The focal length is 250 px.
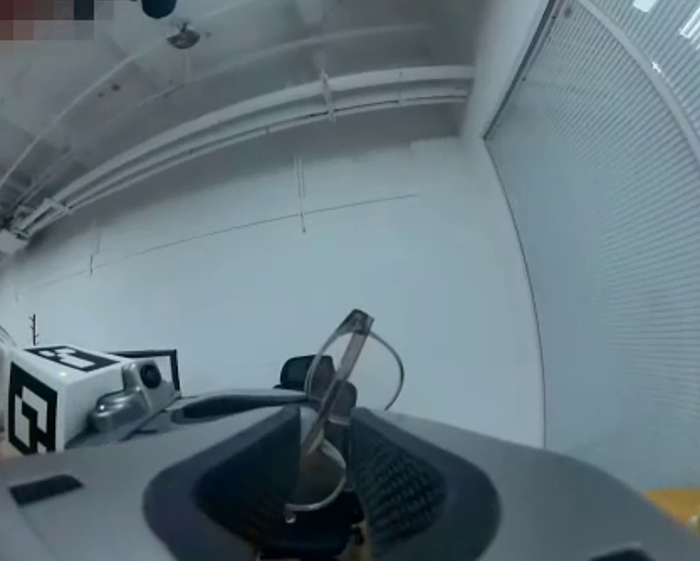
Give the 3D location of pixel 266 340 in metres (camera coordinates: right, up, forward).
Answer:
(-0.580, -0.419, 1.671)

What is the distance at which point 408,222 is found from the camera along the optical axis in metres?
1.71

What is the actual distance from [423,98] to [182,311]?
94.99 inches

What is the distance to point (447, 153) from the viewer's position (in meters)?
1.78

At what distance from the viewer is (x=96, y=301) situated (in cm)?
187.1

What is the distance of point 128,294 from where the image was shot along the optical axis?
184.7 centimetres

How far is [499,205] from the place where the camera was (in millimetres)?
1498

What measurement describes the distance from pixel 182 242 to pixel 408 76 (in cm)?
212.0

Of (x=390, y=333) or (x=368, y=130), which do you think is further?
(x=368, y=130)

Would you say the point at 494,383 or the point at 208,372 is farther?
the point at 208,372

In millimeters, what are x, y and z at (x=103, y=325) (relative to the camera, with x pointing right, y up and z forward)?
(-2427, -445, 1814)

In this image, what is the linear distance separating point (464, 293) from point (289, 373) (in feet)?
3.90

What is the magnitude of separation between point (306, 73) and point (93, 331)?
3.28 meters

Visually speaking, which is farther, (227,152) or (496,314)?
(227,152)

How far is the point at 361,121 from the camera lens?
191.3 cm

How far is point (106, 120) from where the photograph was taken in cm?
158.0

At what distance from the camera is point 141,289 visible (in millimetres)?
1844

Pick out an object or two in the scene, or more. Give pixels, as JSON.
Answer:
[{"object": "rims", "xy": [339, 377]}]
